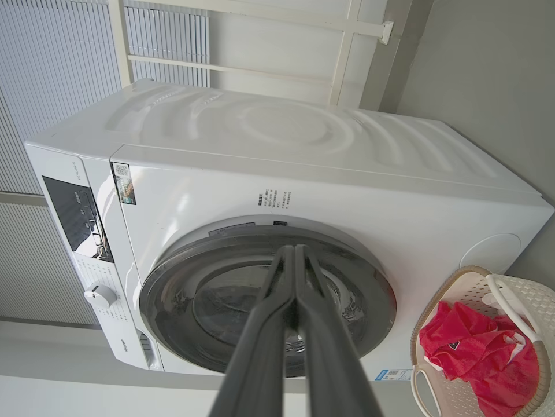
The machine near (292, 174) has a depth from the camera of 16.4 inches.
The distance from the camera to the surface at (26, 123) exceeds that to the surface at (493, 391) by 28.0 inches.
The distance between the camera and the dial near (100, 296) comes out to 20.3 inches.
